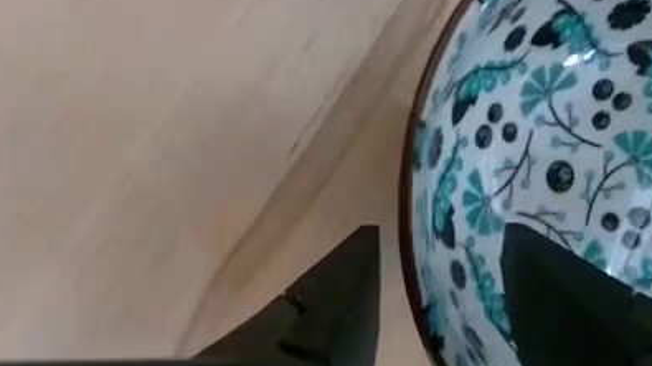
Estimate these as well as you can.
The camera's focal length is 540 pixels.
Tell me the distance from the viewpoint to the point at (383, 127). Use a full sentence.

Measured from the camera, the point at (383, 127) is 14.3 centimeters away.

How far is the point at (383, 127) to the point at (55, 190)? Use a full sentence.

Going straight from the point at (383, 127) to the point at (55, 190) covers 7.9 centimeters.

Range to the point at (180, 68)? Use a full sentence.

The point at (180, 68) sits 13.3 centimeters from the camera.

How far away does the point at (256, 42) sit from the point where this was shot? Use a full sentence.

The point at (256, 42) sits 13.6 centimeters from the camera.

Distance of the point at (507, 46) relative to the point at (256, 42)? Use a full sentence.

The Euclidean distance from the point at (256, 42) to the point at (507, 46) measures 6.2 centimeters.

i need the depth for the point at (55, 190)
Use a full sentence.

The point at (55, 190) lies at roughly 13.0 centimeters from the camera.

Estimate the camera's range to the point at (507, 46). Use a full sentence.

In this image, the depth of the point at (507, 46) is roughly 12.5 centimeters.

